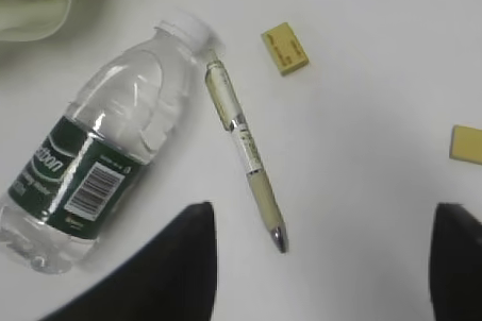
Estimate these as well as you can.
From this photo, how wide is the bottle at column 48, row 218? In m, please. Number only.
0.057

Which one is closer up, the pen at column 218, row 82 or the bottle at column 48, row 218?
bottle

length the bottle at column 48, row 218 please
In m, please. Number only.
0.176

